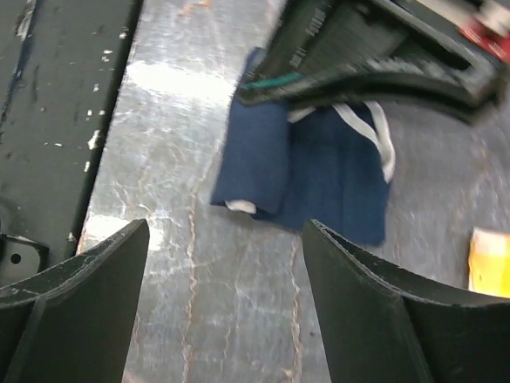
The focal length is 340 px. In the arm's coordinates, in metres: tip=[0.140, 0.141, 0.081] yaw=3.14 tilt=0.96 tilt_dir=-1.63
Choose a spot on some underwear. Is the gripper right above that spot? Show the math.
Underwear: at (318, 167)
Going straight down, the gripper lands at: (217, 227)
Offset right in the picture ≈ 0.064 m
Offset up in the picture ≈ 0.038 m
Picture right, in the arm's axes = (cos(yaw), sin(yaw)) = (cos(3.14), sin(3.14)) = (-1.000, 0.002)
Picture up, in the arm's axes = (-sin(yaw), cos(yaw)) = (-0.002, -1.000)
Move = offset right × picture right + offset up × picture up = 0.064 × (-1.000, 0.002) + 0.038 × (-0.002, -1.000) = (-0.064, -0.038) m
New position = tip + move = (0.140, 0.141) + (-0.064, -0.038) = (0.076, 0.103) m
Distance to move = √((-0.064)² + (-0.038)²) = 0.074 m
Lined up (within 0.02 m)? 0.074 ≥ 0.02, so no
